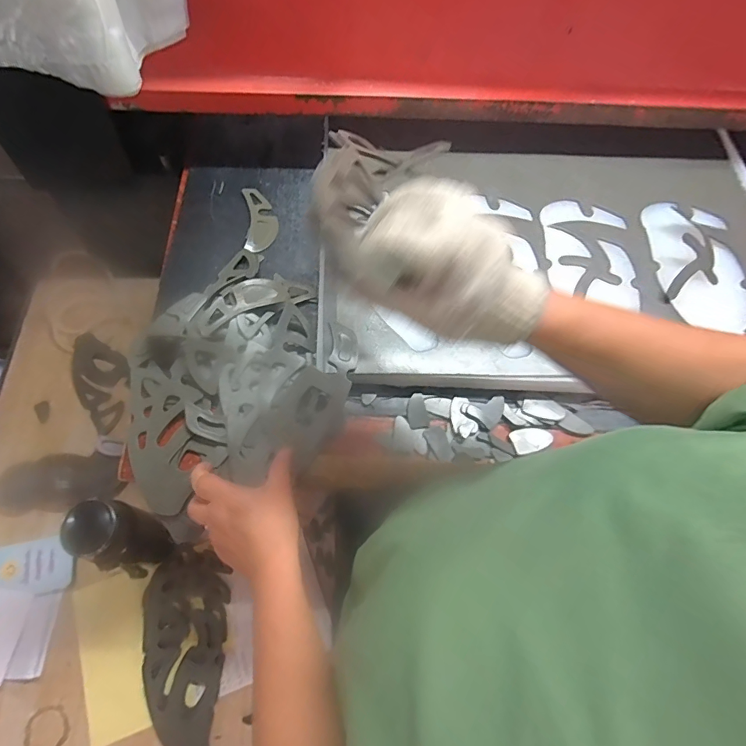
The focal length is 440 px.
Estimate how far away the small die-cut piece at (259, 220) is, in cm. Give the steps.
Opposite edges: (255, 189), (257, 253)
Physical size ≈ 9.1 cm
Size in the image = √((257 − 255)² + (253 − 189)²) = 64 px
Distance from the camera = focal length × physical size / size in the image = 440 × 9.1 / 64 = 62.6 cm
